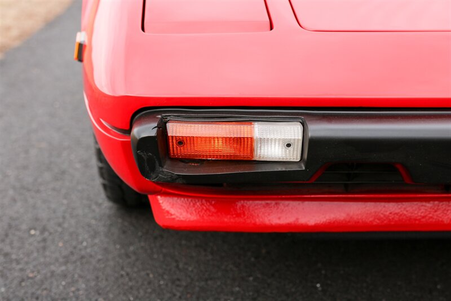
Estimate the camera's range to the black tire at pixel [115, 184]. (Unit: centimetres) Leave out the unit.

125.7

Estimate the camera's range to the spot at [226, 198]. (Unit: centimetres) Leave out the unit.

100.8

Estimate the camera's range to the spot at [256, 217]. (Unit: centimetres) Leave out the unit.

101.5

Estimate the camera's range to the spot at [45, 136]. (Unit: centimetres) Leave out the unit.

167.0

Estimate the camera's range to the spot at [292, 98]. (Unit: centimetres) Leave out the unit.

86.8

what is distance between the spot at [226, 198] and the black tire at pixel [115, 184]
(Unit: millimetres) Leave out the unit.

336

